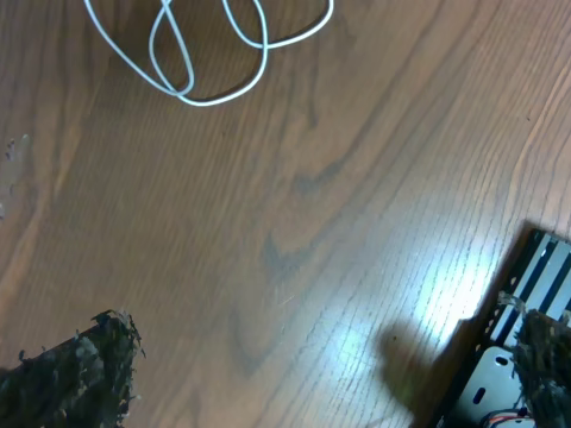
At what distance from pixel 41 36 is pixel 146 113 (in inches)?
4.22

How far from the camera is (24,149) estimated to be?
1.139ft

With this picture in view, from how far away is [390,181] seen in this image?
0.323m

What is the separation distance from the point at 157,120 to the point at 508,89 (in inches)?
11.63

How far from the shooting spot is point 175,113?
1.090 feet

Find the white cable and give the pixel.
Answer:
(190, 74)

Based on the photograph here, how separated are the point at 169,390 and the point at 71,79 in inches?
11.27

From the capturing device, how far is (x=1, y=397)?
6.4 centimetres

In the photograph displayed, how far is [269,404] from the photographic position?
13.99 inches

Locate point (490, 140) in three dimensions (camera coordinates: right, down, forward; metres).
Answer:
(0.173, -0.062, 0.312)

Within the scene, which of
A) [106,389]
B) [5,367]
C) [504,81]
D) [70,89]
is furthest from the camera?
[5,367]

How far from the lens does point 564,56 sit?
0.299m

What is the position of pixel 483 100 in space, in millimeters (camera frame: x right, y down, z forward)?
(165, -95, 309)

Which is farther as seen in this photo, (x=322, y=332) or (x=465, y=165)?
(x=322, y=332)

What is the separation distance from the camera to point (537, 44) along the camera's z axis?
0.300 meters

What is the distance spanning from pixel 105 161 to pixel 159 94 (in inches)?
2.93

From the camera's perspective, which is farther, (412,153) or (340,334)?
(340,334)

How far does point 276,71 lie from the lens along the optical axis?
32.1 cm
